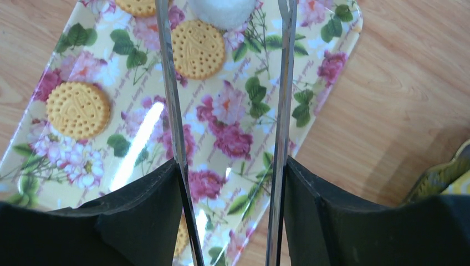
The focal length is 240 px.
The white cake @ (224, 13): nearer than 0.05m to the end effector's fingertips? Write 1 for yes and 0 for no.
0
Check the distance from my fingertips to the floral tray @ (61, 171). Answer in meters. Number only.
0.155
